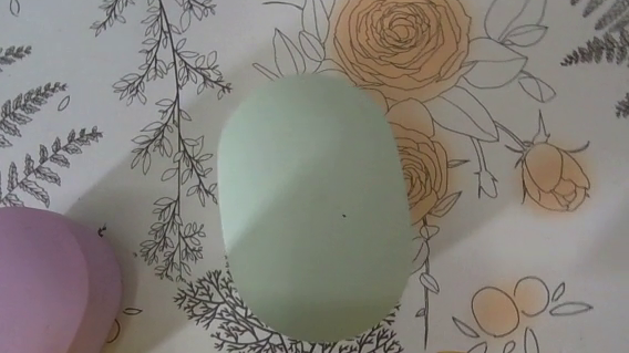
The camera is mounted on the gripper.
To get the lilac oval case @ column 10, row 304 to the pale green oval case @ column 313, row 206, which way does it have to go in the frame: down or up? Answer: up
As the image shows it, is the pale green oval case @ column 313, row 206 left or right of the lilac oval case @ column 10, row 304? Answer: right
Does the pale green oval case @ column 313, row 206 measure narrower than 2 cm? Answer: no
